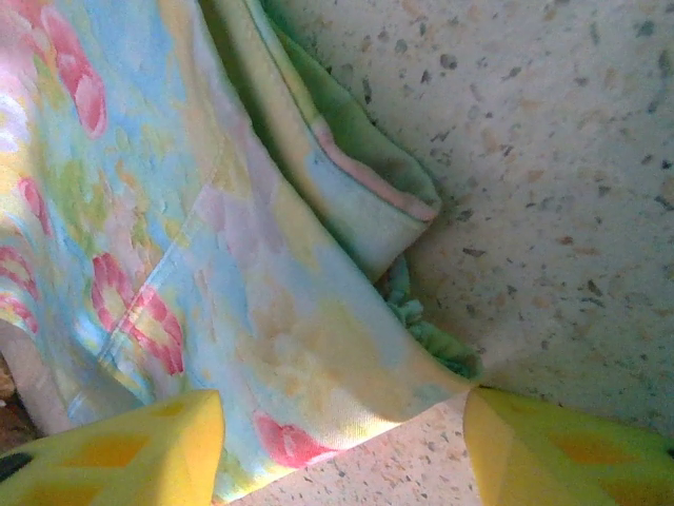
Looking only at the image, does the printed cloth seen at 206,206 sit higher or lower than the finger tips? higher
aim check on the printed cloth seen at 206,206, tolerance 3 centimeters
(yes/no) no
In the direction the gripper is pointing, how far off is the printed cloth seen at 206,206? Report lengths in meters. approximately 0.039 meters
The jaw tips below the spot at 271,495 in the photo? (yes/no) no
